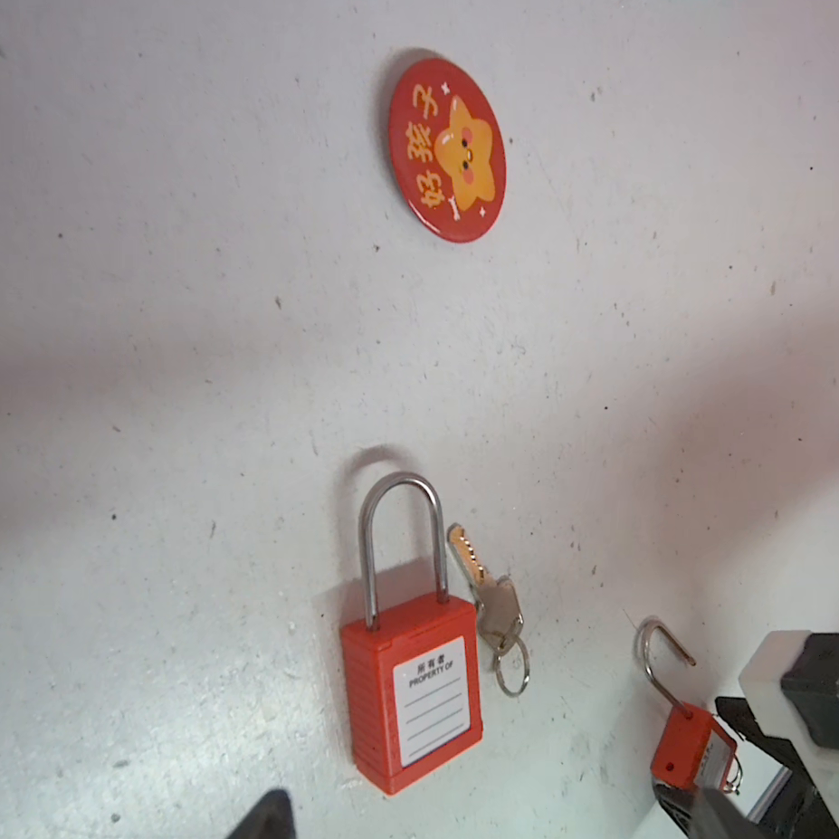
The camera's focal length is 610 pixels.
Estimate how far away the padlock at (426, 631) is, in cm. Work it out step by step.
True span ≈ 4.1 cm
Edge pixels: (341, 637), (475, 628)
Span in pixels = √((475 - 341)² + (637 - 628)²) = 134 px
Distance = focal length · true span / span in pixels = 610 · 4.1 / 134 = 18.7 cm
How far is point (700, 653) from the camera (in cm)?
34.7
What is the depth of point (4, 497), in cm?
12.7
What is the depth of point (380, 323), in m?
0.185
